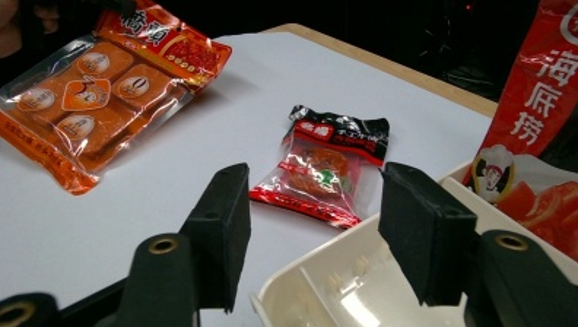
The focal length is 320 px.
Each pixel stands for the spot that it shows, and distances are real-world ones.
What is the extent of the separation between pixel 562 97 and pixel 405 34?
1551mm

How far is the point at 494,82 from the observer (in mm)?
1676

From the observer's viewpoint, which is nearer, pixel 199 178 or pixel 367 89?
pixel 199 178

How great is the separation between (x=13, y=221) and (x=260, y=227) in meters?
0.23

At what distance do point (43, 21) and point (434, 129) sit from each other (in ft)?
1.68

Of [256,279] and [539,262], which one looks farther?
[256,279]

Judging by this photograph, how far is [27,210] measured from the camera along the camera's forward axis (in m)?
0.30

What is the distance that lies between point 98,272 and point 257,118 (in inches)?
9.37

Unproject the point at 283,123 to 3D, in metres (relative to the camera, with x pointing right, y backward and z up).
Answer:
(-0.006, -0.395, 0.050)

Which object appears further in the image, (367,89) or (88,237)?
(367,89)

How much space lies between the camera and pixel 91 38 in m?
0.43

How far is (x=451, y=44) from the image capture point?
1.80 m

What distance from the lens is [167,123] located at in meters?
0.40

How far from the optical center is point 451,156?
337 millimetres

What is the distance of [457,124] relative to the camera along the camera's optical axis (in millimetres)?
379

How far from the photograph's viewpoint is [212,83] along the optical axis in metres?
0.48

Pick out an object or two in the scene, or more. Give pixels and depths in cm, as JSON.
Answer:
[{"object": "tomato-print packet", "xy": [555, 209], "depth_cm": 18.7}]

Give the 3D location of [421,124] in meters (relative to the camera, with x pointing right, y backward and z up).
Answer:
(0.159, -0.381, 0.047)
